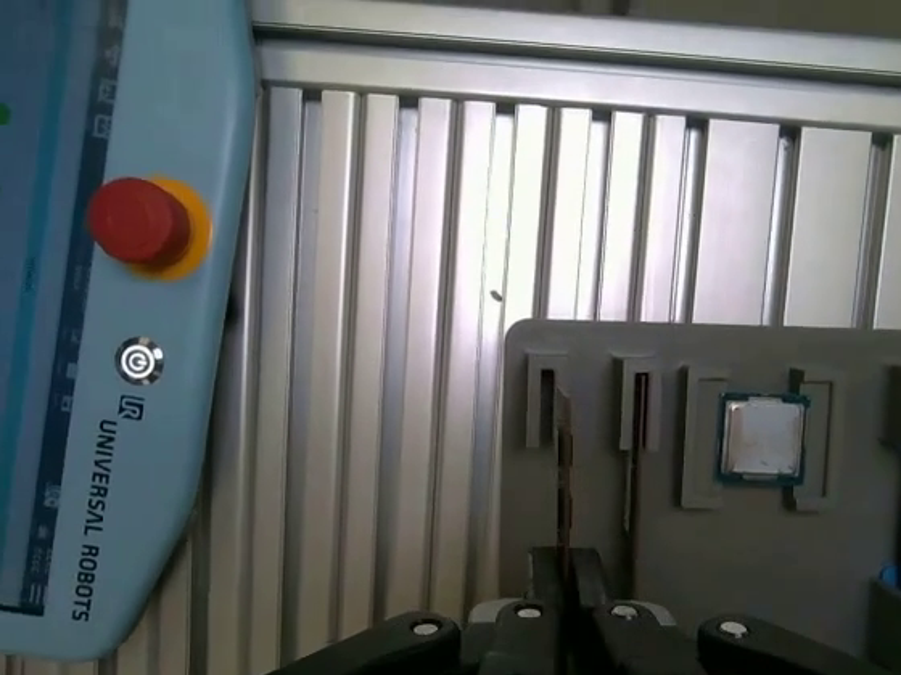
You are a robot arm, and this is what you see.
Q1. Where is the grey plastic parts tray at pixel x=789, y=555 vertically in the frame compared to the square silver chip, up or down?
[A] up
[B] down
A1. [B] down

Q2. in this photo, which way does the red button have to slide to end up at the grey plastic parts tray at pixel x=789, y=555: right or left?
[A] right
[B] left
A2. [A] right

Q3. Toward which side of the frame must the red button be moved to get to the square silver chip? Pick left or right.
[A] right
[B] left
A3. [A] right

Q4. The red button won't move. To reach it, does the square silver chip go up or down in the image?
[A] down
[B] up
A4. [B] up

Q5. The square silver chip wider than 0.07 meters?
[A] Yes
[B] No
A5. [B] No

